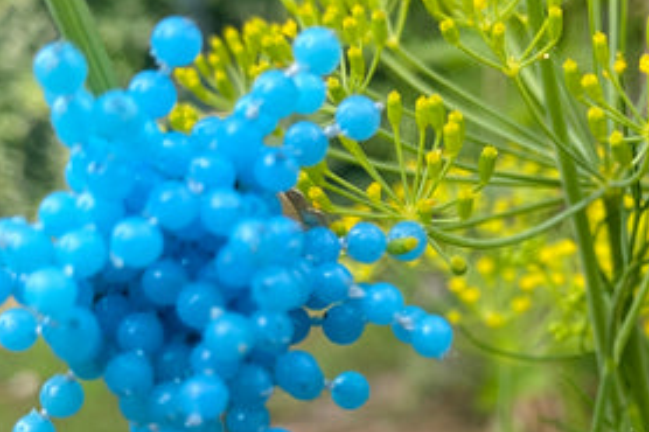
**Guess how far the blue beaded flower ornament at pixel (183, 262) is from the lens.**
210 millimeters.

